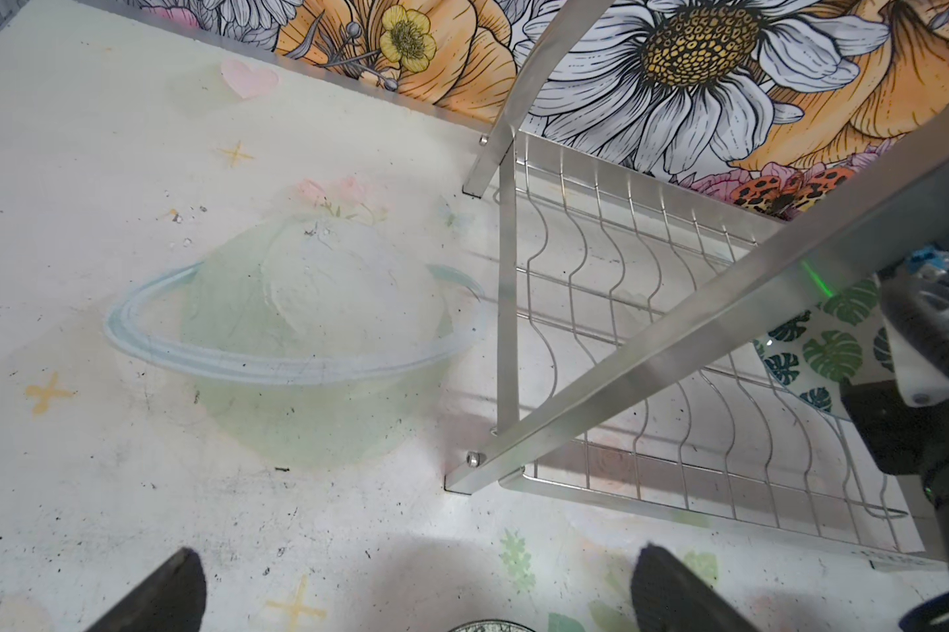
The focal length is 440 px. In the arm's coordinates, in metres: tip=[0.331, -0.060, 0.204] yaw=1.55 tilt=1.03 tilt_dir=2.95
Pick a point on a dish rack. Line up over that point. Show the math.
Dish rack: pixel (700, 463)
Going straight down, the gripper lands at: (325, 602)
Error right in the image ≈ 0.300 m
Error up in the image ≈ 0.092 m
Image right, in the arm's axes = (cos(yaw), sin(yaw)) = (cos(1.55), sin(1.55)) = (0.021, 1.000)
Image up, in the arm's axes = (-sin(yaw), cos(yaw)) = (-1.000, 0.021)
Move = error right × image right + error up × image up = 0.300 × (0.021, 1.000) + 0.092 × (-1.000, 0.021) = (-0.086, 0.302) m
New position = tip + move = (0.331, -0.060) + (-0.086, 0.302) = (0.245, 0.242) m
Length of the move = √((-0.086)² + 0.302²) = 0.314 m
Lined up before moving (within 0.02 m)? 0.314 ≥ 0.02, so no
